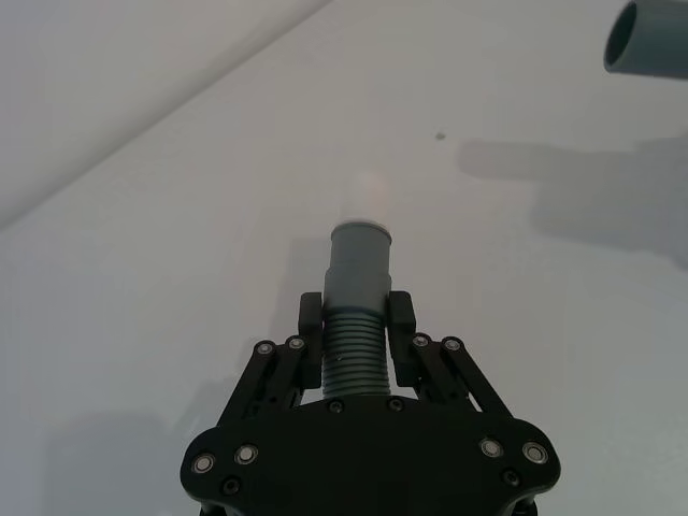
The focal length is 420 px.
The white collar at (372, 197) is at a depth of 171 mm.
From the lens, pixel (622, 169) is about 253 mm away.
The distance from the white collar at (372, 197) to pixel (622, 169) is 179 mm.
From the lens, pixel (52, 278) is about 265 mm away.
